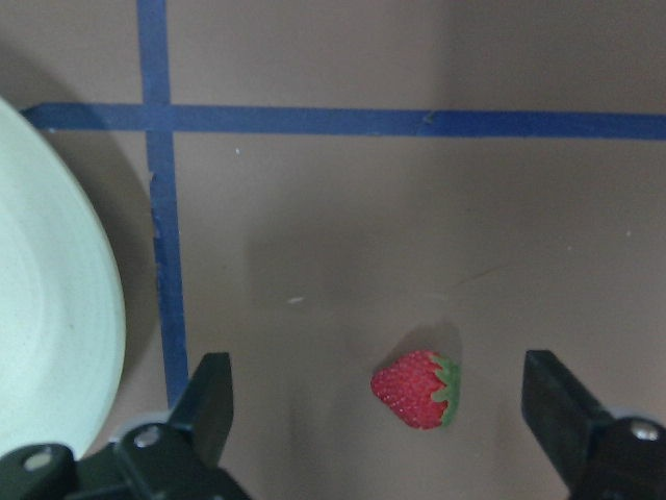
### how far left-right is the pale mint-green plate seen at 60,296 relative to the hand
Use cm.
11.9 to the left

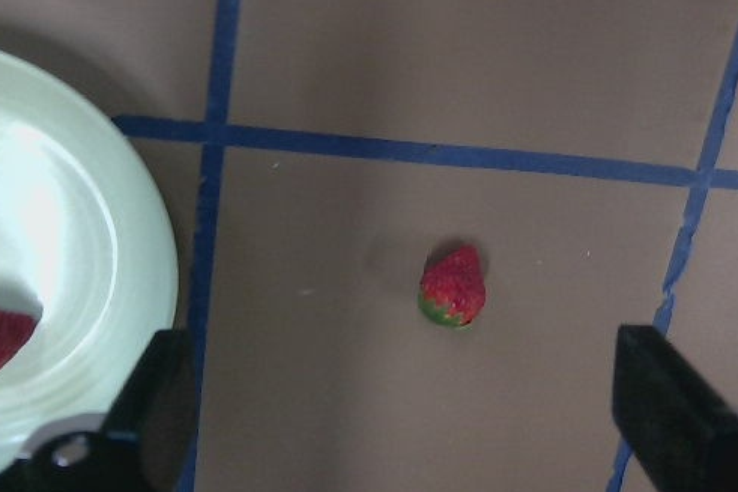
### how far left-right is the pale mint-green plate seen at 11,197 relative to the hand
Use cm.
16.2 to the left

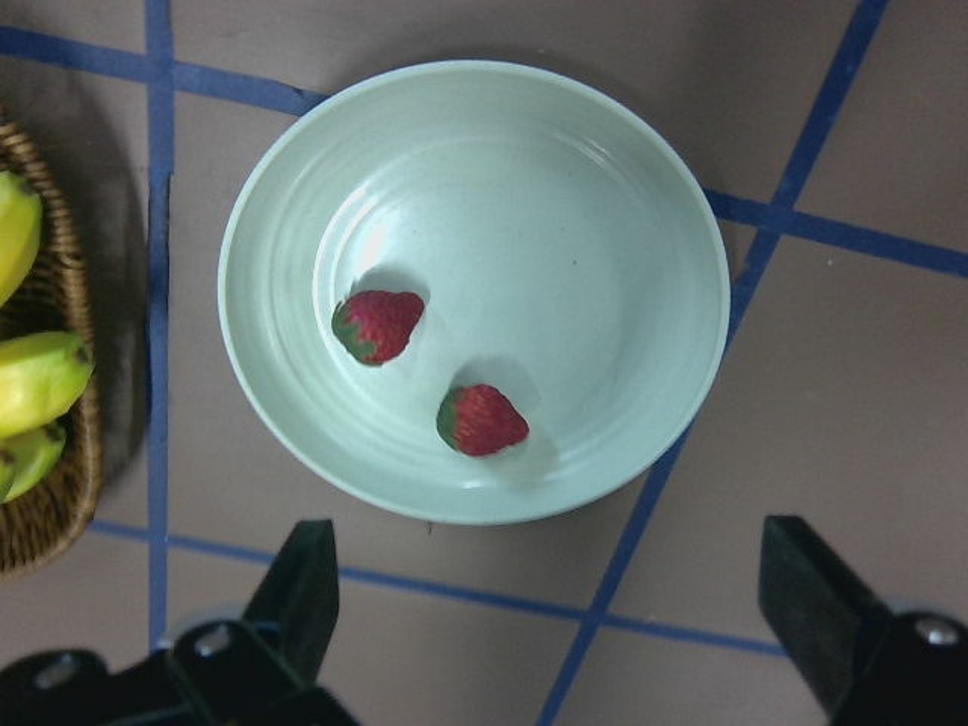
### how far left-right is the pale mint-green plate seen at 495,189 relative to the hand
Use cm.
1.5 to the left

